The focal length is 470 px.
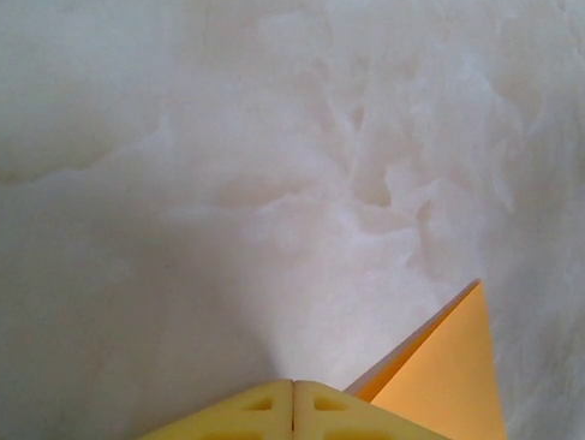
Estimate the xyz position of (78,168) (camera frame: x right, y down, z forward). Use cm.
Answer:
(-3.1, -0.7, 6.9)

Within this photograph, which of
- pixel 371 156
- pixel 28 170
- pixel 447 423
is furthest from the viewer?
pixel 447 423

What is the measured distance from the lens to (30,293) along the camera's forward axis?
65 mm

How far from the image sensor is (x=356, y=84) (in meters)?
0.108

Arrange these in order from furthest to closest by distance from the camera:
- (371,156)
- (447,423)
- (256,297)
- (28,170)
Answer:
(447,423) → (371,156) → (256,297) → (28,170)

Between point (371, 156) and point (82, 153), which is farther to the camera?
point (371, 156)

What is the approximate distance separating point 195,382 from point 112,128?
1.77 inches

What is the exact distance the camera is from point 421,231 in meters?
0.127

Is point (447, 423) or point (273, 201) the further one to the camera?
point (447, 423)

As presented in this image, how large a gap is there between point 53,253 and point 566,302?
0.203m

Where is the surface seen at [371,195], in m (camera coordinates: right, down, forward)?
(0.019, -0.006, 0.113)

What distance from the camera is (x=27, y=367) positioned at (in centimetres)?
6.5

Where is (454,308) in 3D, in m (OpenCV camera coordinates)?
(0.048, 0.026, 0.139)

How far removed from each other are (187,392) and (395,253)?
0.204ft

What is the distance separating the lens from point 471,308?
0.478 feet

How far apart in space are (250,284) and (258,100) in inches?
1.37

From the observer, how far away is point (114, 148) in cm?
7.2

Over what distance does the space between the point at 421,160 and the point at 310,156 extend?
4.0 cm

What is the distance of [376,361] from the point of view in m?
0.116

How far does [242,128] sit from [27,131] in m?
0.036

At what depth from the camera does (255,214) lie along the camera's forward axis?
3.55 inches

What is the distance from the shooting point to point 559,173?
18.9 centimetres

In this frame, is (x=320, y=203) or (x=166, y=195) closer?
(x=166, y=195)
